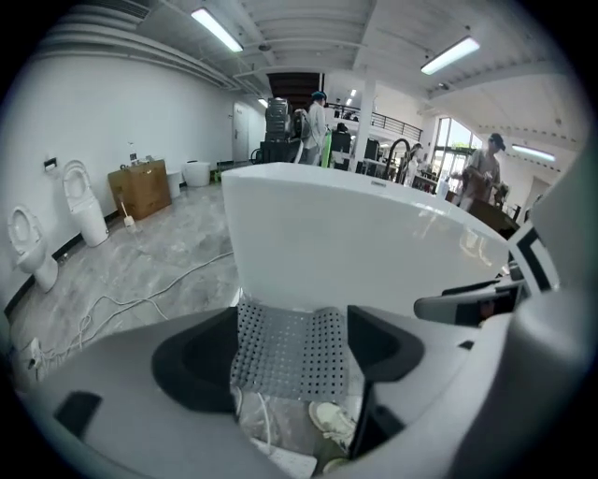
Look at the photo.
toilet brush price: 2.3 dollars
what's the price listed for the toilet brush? it's listed at 2.3 dollars.
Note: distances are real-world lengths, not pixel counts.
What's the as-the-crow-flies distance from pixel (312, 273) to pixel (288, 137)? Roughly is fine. 350 cm
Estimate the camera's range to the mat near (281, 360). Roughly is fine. 42 cm
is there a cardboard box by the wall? yes, a brown one
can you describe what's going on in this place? it's a bright indoor space with white walls, a grey floor and long ceiling lights, with a big white tub right in front of the camera. toilets and a brown box sit along the left wall, and a few people are standing around in the background. some pale cables run across the floor.
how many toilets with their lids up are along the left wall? there are two of them.
